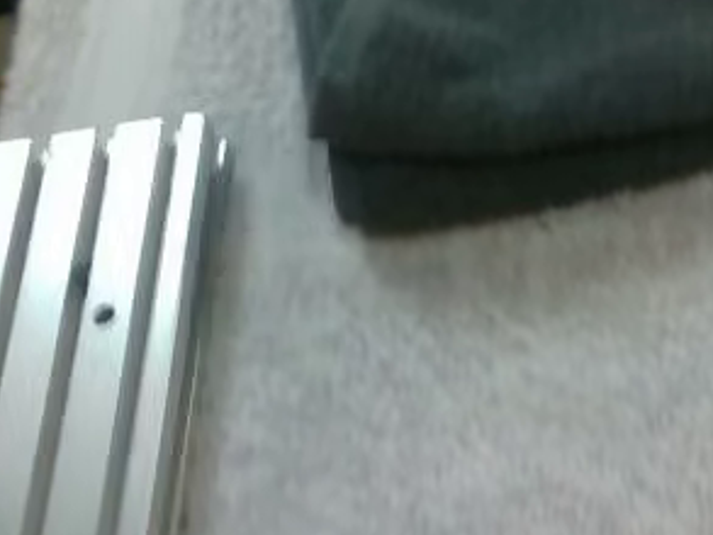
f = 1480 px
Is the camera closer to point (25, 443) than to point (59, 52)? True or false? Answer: true
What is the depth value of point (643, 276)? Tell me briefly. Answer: 32.4 cm, roughly.
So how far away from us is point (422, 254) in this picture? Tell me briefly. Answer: Looks like 34.8 cm.
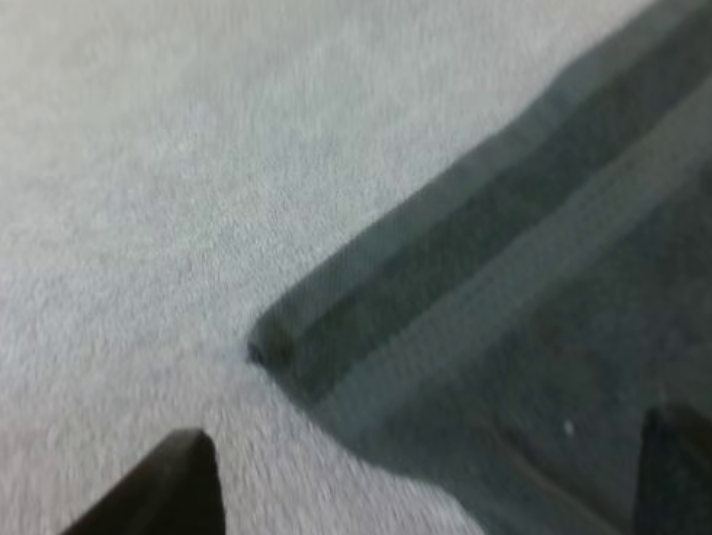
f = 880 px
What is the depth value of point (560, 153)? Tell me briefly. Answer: 30.2 cm, roughly.
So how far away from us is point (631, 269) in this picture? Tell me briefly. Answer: Looks like 29.0 cm.
